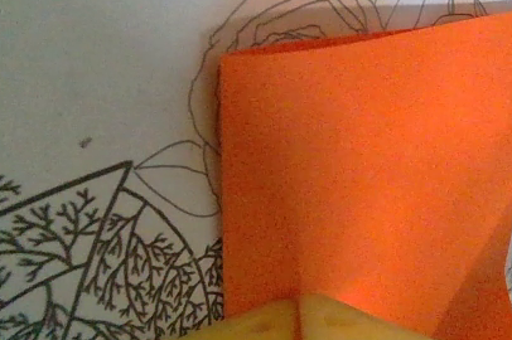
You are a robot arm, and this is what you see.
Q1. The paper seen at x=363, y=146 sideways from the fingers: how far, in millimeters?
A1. Right 12 millimeters

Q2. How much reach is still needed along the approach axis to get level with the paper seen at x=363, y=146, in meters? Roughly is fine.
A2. 0.01 meters

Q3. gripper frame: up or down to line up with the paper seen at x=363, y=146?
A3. Up

